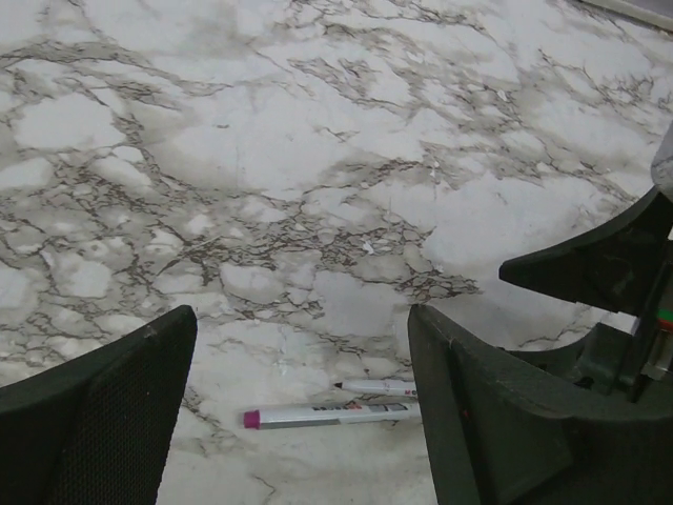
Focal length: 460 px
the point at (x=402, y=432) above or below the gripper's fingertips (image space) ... below
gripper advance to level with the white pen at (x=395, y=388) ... 0.039 m
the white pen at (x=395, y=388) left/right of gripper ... right
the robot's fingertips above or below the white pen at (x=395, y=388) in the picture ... above
